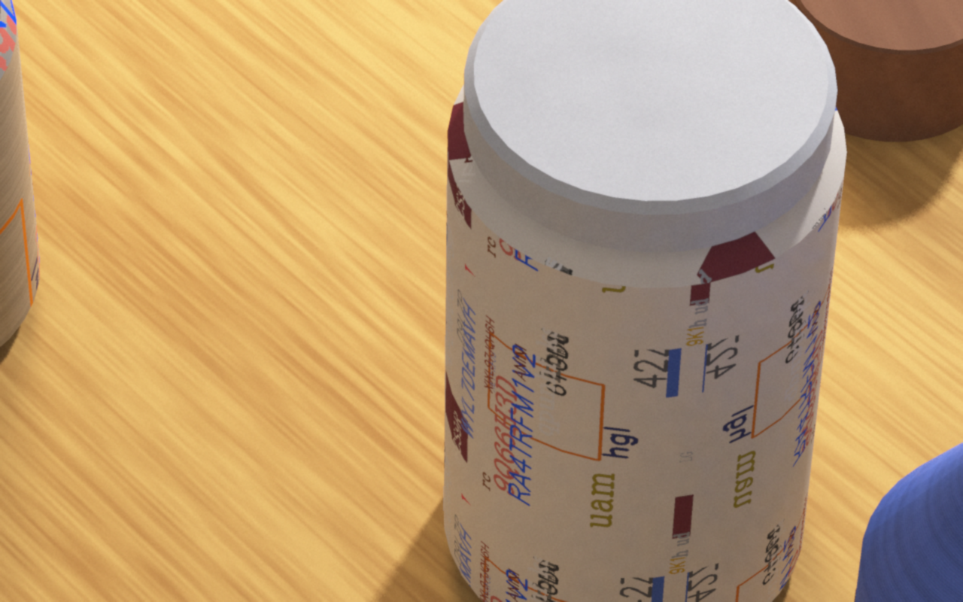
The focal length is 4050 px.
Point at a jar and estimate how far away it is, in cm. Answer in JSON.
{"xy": [637, 298], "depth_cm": 82.8}
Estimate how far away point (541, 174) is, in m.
0.820
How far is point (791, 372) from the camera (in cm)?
86.8
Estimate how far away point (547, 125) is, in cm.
82.9
